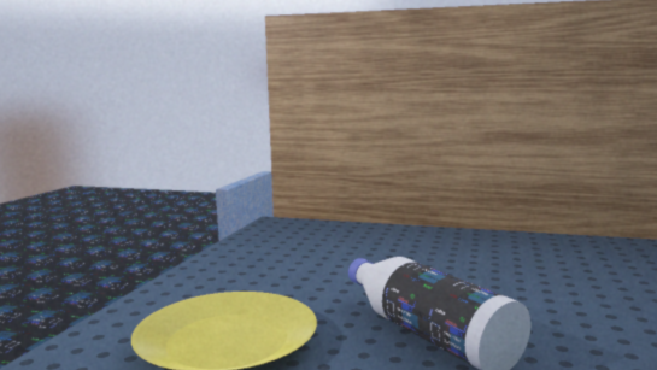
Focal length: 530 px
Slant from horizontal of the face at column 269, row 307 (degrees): 27
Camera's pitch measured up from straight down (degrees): 80
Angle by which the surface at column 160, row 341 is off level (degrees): 26
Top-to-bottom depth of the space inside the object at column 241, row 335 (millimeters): 15
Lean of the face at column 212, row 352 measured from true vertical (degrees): 90
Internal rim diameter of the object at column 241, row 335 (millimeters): 175
